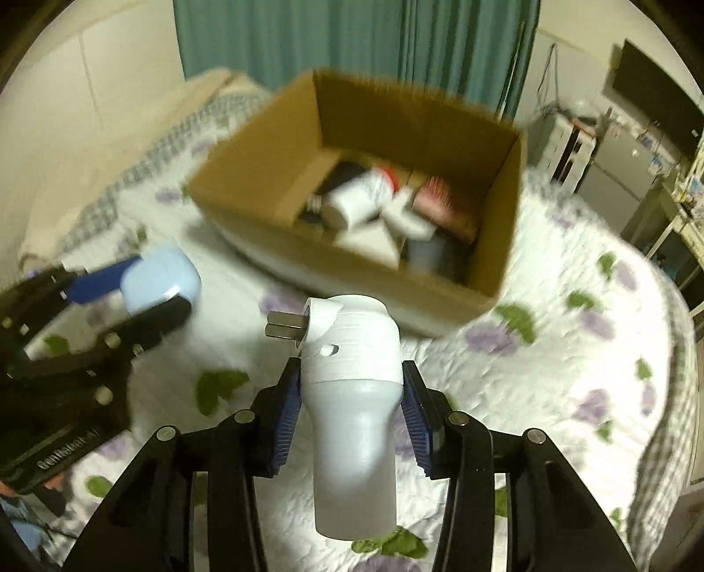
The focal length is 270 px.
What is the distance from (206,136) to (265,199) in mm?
237

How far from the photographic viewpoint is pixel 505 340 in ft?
0.63

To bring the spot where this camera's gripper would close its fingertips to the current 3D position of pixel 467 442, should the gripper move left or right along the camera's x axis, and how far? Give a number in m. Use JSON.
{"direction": "right", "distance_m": 0.031}

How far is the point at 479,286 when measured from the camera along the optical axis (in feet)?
0.54

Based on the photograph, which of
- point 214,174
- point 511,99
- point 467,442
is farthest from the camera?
point 511,99

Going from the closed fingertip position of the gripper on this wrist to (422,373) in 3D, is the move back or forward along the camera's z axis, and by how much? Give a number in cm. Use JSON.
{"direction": "forward", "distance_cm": 6.4}

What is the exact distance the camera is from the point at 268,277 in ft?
0.74

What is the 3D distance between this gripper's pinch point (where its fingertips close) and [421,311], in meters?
0.06

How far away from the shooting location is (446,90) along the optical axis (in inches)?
57.37

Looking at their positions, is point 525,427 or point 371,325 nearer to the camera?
point 371,325

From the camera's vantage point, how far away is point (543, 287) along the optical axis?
212 mm

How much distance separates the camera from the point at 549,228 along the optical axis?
0.25 meters

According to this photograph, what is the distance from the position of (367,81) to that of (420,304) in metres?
0.22

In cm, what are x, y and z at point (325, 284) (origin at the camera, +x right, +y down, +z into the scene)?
(-1.9, -0.8, 19.1)

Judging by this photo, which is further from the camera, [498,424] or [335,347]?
[498,424]

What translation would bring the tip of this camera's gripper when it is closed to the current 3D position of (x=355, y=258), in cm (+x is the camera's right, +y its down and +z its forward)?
(0.1, -5.6, 1.1)

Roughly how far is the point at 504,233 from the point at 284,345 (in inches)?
6.91

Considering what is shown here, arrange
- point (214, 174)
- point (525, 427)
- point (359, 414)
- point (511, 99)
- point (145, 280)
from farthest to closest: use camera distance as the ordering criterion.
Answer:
point (511, 99), point (214, 174), point (525, 427), point (145, 280), point (359, 414)

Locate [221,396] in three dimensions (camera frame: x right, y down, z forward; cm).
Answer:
(-9.6, 7.4, 17.4)

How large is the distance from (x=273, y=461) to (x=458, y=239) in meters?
0.22

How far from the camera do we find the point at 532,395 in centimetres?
14.8

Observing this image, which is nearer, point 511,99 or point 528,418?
point 528,418

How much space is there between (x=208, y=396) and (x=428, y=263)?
0.644 ft

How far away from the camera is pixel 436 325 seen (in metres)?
0.17

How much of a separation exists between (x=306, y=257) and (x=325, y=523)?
141mm

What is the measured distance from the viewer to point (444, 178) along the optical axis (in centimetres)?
27.3

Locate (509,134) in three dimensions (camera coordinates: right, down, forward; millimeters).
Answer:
(141, -145, 181)
